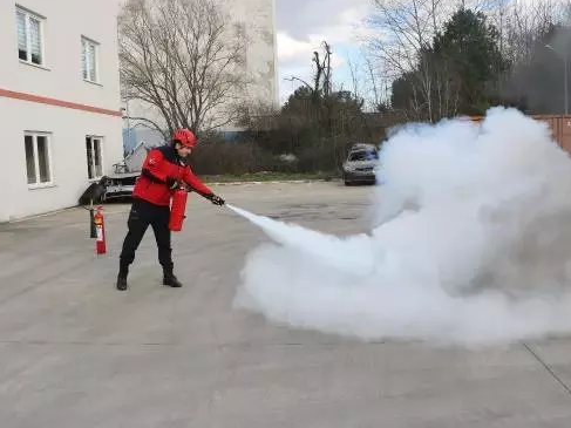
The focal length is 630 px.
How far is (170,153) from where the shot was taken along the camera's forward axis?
23.3ft

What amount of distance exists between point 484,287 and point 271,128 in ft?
108

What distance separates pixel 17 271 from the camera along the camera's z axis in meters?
8.55

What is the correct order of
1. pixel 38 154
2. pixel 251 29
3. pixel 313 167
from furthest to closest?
1. pixel 251 29
2. pixel 313 167
3. pixel 38 154

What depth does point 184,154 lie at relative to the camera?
23.6 ft

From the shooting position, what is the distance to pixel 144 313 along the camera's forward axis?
20.6ft

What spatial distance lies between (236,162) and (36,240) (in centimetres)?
2505

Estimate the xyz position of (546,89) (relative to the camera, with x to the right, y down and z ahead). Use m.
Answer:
(2.76, -1.31, 6.70)

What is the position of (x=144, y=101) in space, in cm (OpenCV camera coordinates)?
(-940, -752, 4204)

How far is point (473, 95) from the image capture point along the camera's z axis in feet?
37.6

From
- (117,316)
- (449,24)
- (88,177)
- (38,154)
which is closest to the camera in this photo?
(117,316)

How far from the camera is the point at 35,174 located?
16.1 metres

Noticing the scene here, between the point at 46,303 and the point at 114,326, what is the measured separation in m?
1.37

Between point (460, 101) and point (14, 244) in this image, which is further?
point (460, 101)

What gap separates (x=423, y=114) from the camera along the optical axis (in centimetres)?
2908

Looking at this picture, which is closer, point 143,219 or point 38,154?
point 143,219

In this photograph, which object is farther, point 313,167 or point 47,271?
point 313,167

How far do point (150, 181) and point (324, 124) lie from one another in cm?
3119

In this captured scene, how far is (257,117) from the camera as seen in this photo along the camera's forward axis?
3931 centimetres

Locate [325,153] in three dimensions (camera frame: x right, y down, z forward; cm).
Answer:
(227, -348, 3609)

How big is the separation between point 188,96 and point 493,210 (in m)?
35.3

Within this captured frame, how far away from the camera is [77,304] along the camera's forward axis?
6.71 metres

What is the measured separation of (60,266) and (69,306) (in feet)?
8.05
